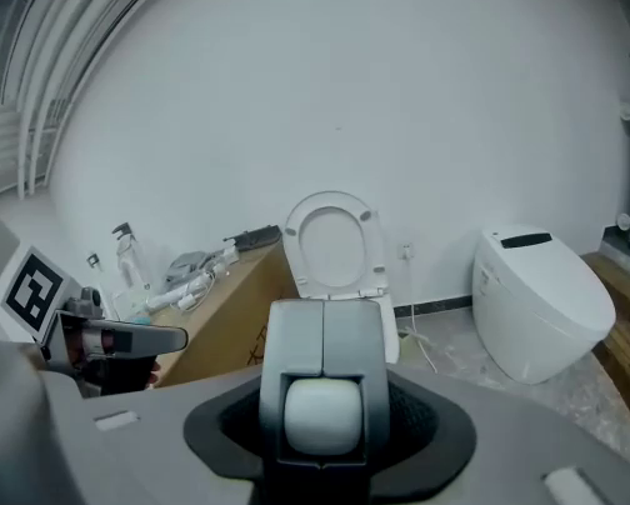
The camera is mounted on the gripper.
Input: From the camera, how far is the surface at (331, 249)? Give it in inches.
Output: About 27.7 in.
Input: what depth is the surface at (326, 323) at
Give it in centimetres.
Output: It's 7.8 cm away.
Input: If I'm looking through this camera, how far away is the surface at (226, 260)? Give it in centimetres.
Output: Close to 83.8 cm.
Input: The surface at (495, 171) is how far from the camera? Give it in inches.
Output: About 25.1 in.
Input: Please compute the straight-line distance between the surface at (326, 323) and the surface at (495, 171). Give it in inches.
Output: 42.9 in
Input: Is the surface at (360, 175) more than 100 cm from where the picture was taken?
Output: no
